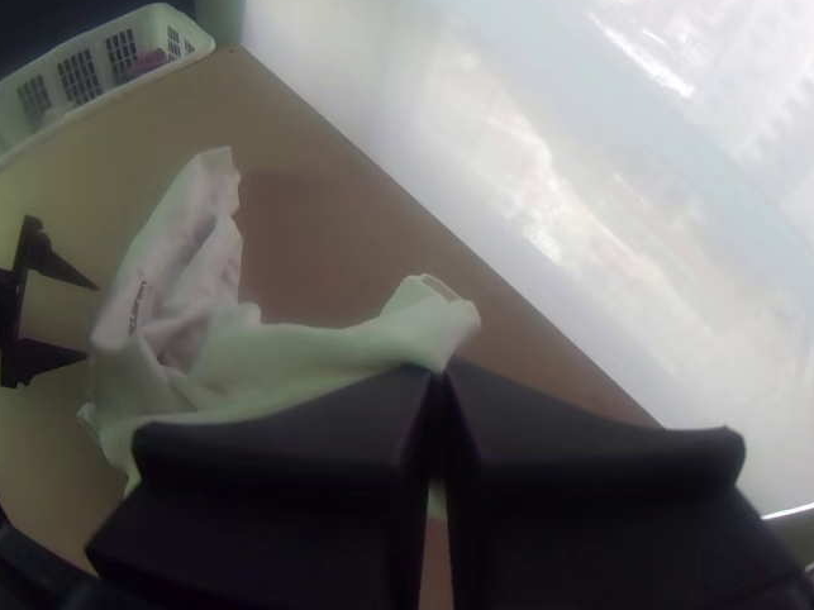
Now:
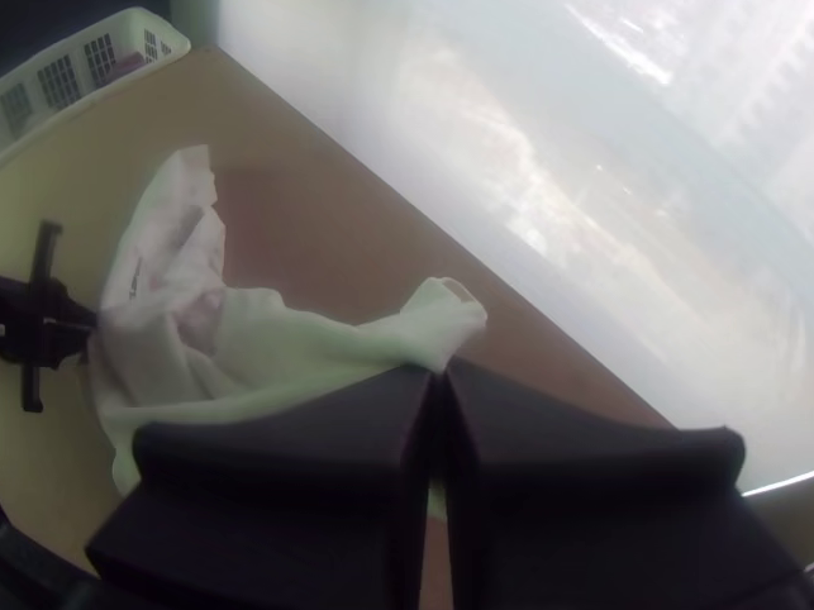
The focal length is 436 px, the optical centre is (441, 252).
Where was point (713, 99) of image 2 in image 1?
[733, 113]
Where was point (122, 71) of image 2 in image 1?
[143, 68]
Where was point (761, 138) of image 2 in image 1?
[780, 154]
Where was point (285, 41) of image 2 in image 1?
[308, 42]
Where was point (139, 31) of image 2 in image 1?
[163, 27]
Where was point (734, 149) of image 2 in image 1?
[753, 165]
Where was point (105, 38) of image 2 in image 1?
[127, 33]
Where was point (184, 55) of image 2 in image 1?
[207, 54]
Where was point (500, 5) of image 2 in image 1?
[524, 13]
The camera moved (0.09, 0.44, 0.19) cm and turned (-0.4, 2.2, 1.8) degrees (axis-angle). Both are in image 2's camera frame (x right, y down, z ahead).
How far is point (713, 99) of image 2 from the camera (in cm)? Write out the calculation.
Same point in image 1: (733, 113)
Lens distortion: too large to triangulate
Depth by eye ≈ 43.1 cm
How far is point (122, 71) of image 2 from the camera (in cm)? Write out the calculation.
Same point in image 1: (143, 68)
Lens distortion: too large to triangulate
Depth by eye ≈ 82.7 cm
